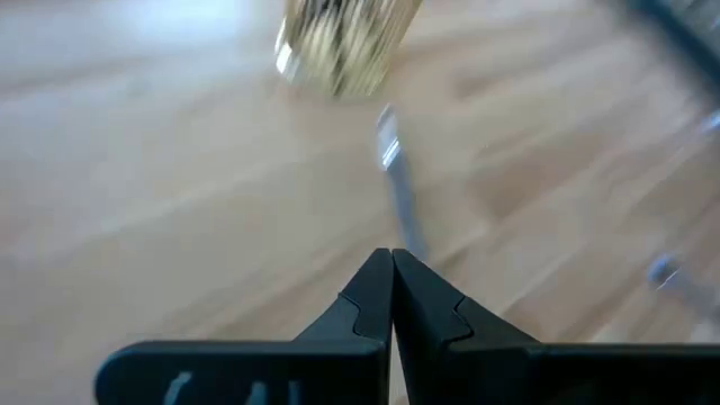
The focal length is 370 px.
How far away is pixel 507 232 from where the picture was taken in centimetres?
23.4

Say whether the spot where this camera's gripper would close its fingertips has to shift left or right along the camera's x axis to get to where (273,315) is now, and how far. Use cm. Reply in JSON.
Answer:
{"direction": "left", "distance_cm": 5.1}

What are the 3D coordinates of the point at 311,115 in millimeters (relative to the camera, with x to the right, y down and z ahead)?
(-31, -55, 223)

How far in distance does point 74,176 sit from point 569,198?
301mm

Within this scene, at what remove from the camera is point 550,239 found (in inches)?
9.55

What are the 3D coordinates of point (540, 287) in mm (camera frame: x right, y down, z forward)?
(110, 51, 224)

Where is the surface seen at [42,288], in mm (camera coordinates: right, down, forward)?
(-131, 34, 147)

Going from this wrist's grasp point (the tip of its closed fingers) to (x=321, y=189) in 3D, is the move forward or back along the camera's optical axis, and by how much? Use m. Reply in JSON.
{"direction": "forward", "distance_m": 0.095}

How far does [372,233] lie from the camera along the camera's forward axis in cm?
20.4

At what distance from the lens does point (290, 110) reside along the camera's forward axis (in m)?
0.22

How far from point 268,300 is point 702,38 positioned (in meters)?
0.54

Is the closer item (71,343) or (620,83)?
(71,343)

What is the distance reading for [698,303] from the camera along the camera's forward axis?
260 mm

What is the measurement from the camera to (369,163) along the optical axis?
8.74 inches

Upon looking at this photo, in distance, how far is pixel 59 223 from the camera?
0.520 feet

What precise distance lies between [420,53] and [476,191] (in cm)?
11.8

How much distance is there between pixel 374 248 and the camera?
0.20 m

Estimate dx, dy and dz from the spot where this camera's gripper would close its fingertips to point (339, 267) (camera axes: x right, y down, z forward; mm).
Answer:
(-22, 13, 80)

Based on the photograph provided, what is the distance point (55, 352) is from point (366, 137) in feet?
0.59

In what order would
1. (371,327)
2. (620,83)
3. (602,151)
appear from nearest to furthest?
(371,327) → (602,151) → (620,83)

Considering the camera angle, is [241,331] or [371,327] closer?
[371,327]

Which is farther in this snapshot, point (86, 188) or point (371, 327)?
point (86, 188)

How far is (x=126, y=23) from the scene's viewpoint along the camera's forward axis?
210 millimetres

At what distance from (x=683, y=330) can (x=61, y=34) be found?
0.42 meters

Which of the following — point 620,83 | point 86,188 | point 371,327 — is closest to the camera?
point 371,327

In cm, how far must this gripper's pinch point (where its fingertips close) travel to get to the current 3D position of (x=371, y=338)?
5.2

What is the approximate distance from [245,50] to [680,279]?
0.34 meters
